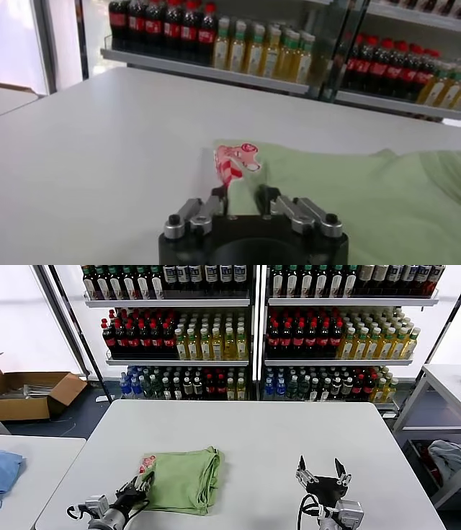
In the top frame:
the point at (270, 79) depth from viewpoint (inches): 40.0
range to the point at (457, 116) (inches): 42.8
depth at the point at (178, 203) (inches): 8.5
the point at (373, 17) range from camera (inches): 47.8
